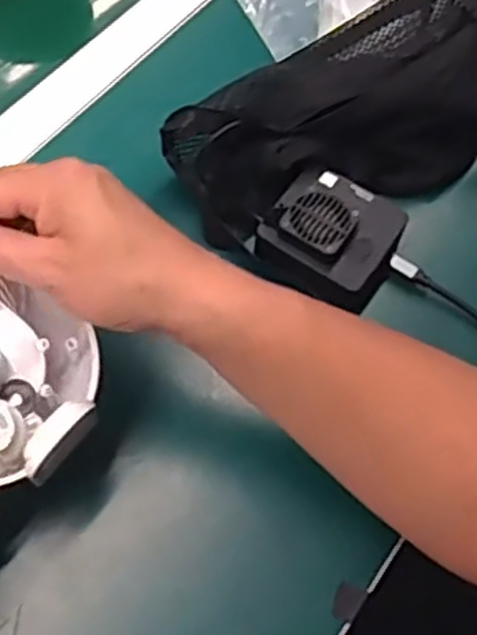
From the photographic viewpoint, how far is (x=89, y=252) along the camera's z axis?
0.372 metres

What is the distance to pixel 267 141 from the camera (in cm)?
52.3

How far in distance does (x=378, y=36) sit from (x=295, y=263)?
172mm

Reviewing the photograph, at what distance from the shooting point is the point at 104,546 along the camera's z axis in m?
0.468

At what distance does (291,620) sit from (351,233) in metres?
0.223

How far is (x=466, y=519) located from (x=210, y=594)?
0.499 ft

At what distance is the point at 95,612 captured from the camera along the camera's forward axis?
455 mm

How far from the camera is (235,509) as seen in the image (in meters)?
0.480

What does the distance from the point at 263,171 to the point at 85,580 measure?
0.265 m

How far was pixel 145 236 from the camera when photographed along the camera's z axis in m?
0.379

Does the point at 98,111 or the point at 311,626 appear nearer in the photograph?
the point at 311,626

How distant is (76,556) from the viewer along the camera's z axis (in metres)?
0.465

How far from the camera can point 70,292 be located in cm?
37.9

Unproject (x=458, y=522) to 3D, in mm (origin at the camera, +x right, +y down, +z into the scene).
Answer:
(102, 94, 393)

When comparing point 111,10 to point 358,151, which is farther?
point 111,10

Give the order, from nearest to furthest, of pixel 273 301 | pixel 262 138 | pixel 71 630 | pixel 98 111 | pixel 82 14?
pixel 273 301 < pixel 71 630 < pixel 262 138 < pixel 98 111 < pixel 82 14

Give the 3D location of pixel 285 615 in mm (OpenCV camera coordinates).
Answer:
(25, 158, 457)

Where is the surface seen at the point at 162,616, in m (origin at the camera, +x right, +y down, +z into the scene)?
(-0.041, 0.159, 0.457)

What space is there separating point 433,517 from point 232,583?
126 millimetres

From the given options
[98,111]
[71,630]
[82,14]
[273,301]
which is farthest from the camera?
[82,14]

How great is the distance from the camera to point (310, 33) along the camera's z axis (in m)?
0.613

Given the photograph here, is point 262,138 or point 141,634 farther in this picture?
point 262,138
